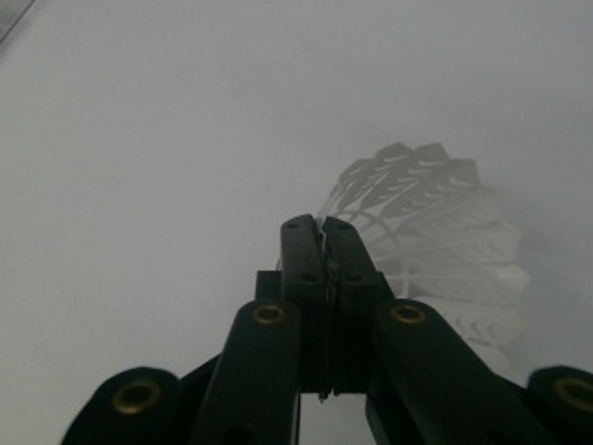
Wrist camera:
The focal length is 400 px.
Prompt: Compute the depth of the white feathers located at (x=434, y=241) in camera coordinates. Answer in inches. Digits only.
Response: 5.9

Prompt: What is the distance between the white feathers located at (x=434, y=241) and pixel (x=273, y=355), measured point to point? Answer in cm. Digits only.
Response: 10.4

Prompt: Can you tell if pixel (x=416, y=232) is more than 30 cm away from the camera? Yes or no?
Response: No

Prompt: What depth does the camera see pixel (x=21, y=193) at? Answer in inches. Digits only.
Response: 8.3

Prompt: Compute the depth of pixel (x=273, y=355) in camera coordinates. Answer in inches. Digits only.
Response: 2.4

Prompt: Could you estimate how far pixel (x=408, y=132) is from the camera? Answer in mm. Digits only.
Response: 172

